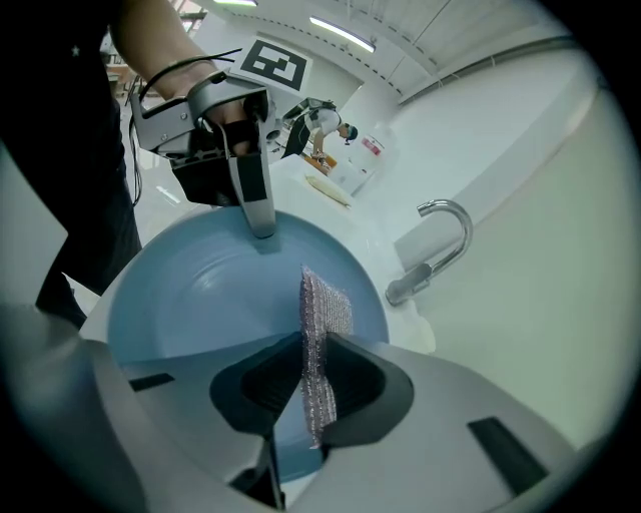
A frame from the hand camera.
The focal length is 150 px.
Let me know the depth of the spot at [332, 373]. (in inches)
approximately 3.6in

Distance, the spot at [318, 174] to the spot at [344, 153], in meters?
approximately 0.936m

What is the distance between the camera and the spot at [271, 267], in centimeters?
approximately 15.0cm

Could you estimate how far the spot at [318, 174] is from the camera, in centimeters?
approximately 62.6cm

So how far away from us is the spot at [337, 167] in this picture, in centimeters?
approximately 130.3cm

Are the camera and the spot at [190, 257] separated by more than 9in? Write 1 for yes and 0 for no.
0

